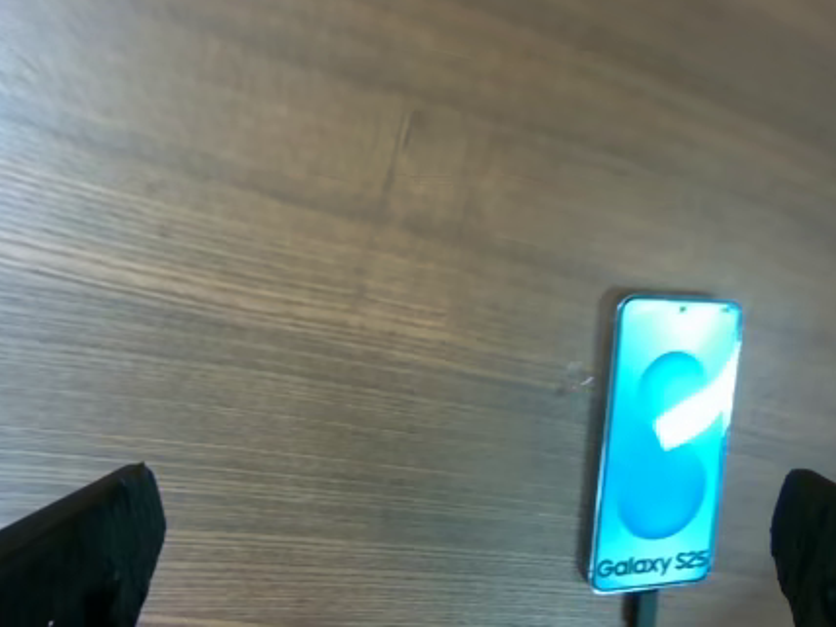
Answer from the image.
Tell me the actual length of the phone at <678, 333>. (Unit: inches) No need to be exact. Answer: 6 in
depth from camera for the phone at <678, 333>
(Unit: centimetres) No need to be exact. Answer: 30 cm
